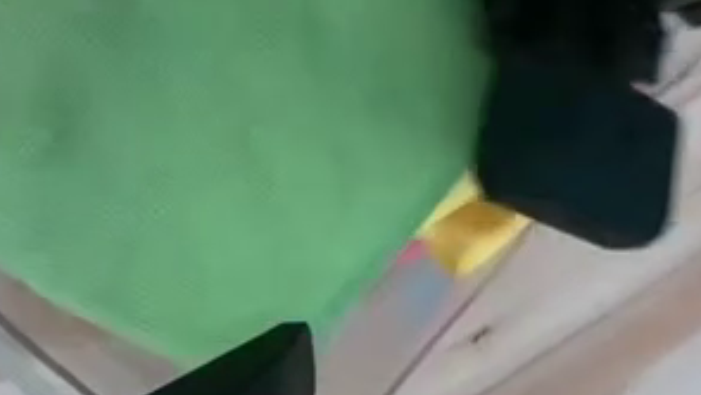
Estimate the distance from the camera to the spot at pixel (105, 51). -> 8.2 in.
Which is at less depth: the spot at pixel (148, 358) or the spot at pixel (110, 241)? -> The spot at pixel (110, 241).
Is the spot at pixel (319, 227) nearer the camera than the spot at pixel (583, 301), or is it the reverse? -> The spot at pixel (319, 227).
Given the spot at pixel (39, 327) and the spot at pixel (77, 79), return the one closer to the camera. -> The spot at pixel (77, 79).
